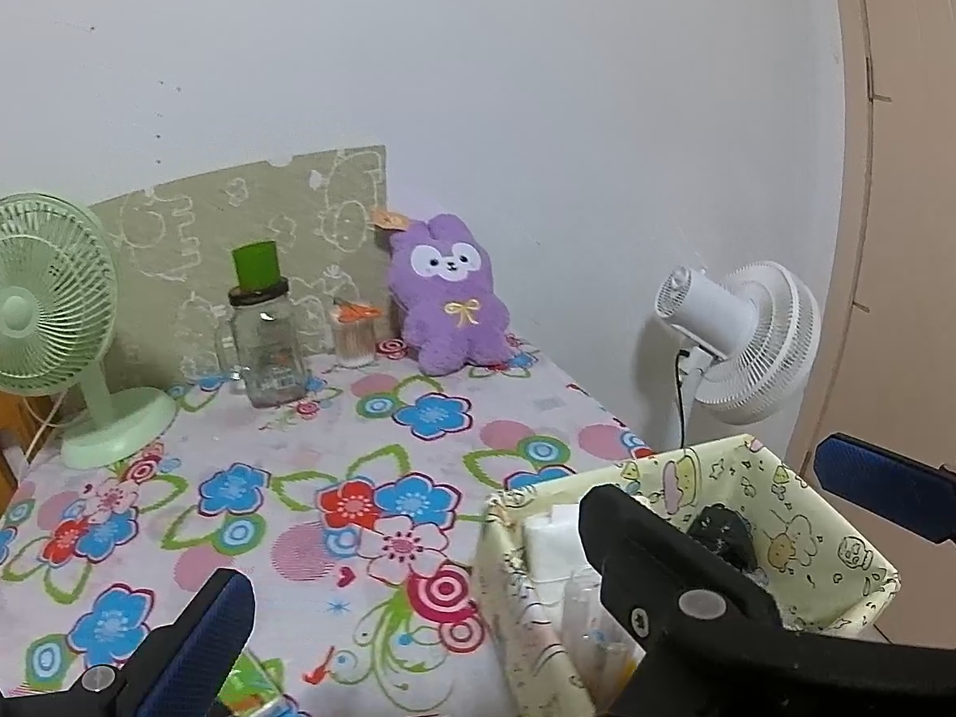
From this photo, how wide is the purple plush at (441,277)? Roughly is fine. Tell me briefly.
Answer:
Around 5 inches across.
Could you tell me how far apart the green lid at (257,259) and the purple plush at (441,277) really are? Roughly is fine. Tell me briefly.
Answer:
9 inches
Camera-to-green lid at (257,259) range? Roughly is fine. Tell me briefly.
Answer:
Estimated at 19 inches.
